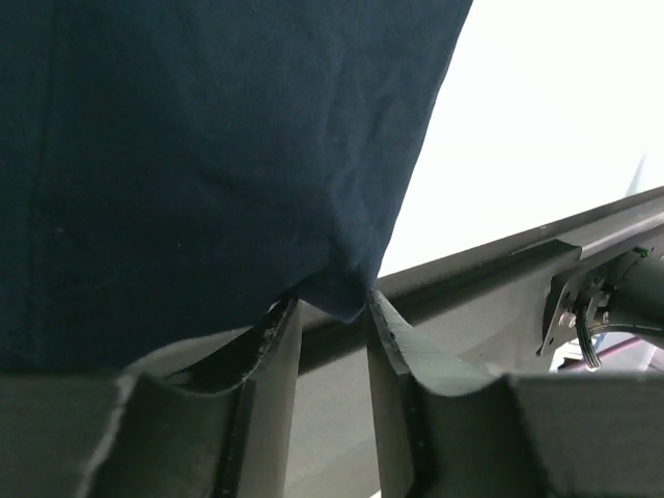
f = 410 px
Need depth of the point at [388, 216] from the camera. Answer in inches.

6.1

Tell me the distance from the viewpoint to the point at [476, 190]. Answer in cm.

19.3

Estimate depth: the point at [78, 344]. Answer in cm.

10.9

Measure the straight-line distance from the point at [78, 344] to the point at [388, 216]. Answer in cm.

10.8

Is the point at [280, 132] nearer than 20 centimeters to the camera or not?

yes

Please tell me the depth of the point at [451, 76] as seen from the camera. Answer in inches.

6.0

